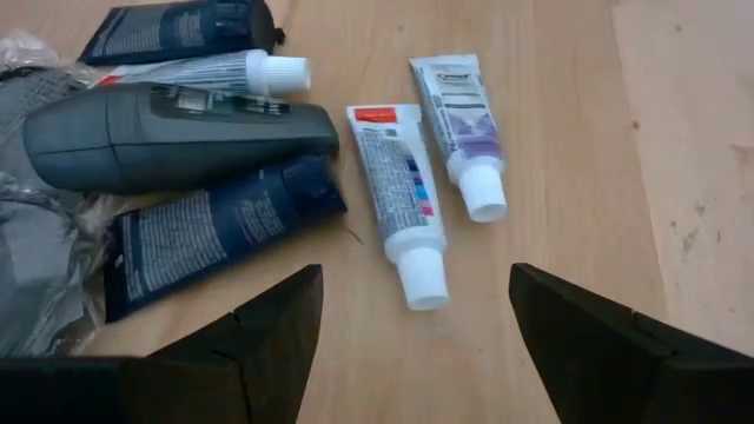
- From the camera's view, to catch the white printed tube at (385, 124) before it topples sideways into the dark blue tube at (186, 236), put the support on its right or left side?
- Left.
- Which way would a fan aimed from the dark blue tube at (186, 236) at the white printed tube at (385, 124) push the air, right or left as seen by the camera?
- Right.
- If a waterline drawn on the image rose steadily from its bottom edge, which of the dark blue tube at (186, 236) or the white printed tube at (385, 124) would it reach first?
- The dark blue tube.
